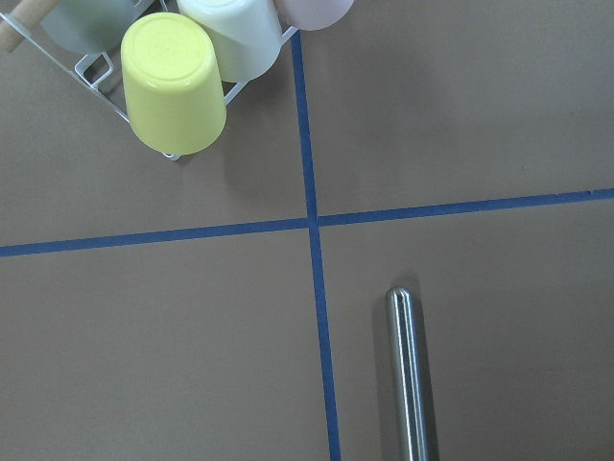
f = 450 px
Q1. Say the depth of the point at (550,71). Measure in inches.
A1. about 17.0 inches

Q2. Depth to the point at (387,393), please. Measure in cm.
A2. about 41.3 centimeters

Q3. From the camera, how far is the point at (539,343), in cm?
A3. about 41.4 centimeters

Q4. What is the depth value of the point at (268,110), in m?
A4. about 0.434 meters

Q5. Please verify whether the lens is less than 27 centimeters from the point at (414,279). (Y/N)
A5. N

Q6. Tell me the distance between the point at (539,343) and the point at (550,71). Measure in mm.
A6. about 261 millimeters

